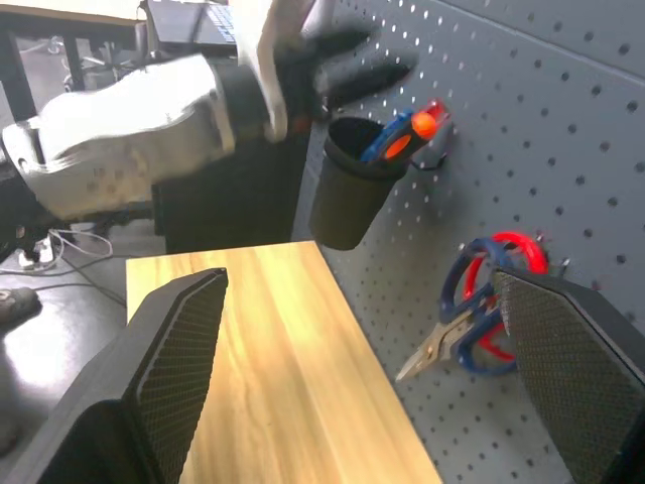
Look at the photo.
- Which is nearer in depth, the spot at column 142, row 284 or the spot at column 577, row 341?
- The spot at column 577, row 341.
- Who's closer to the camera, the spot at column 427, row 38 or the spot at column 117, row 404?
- The spot at column 117, row 404.
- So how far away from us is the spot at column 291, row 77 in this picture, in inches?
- ~9.8 inches.
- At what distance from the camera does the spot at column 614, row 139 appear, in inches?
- ~8.9 inches.
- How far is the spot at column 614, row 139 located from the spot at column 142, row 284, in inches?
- ~20.8 inches.
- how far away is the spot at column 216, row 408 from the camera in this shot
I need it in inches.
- ~16.5 inches.
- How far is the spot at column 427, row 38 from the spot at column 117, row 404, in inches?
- ~15.5 inches.
